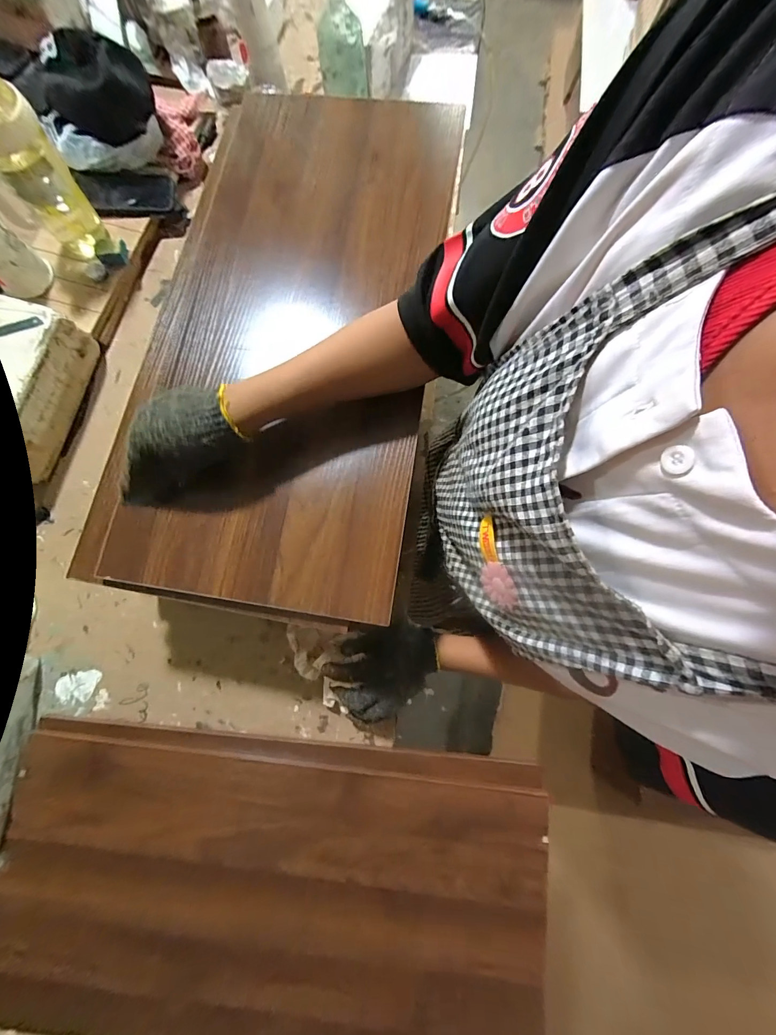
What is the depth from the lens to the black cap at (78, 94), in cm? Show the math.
Opposite edges: (0, 42), (155, 113)
Real size across the line of sight ≈ 30.5 cm
Size in pixels = √((155 - 0)² + (113 - 42)²) = 170 px
Focal length ≈ 360 px
Distance from the camera = focal length × real size / size in pixels = 360 × 30.5 / 170 = 64.6 cm
